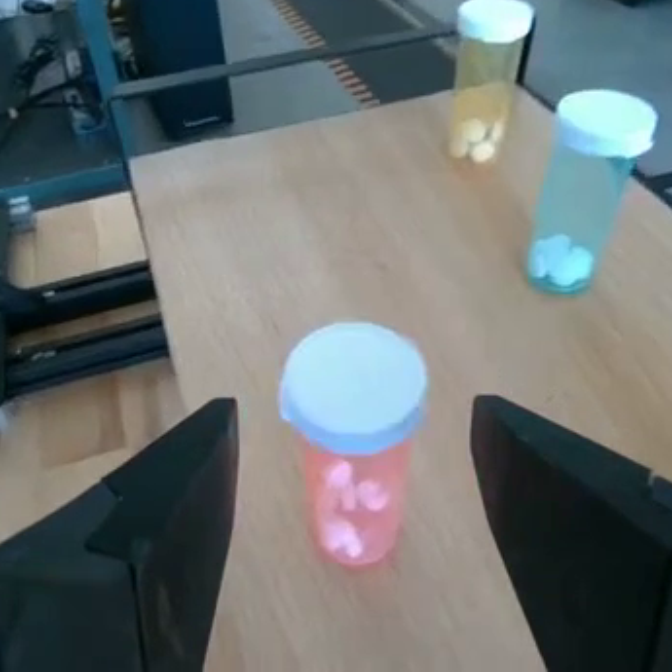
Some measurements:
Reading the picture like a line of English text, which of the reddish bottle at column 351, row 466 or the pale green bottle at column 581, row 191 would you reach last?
the pale green bottle

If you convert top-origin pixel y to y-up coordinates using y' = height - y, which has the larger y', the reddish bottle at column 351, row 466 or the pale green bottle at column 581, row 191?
the pale green bottle

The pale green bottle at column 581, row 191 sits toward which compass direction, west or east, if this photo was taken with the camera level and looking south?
west

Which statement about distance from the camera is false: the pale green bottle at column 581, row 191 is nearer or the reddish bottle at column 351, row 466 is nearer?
the pale green bottle is nearer

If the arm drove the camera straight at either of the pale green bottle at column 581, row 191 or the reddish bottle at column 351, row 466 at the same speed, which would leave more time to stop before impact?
the pale green bottle

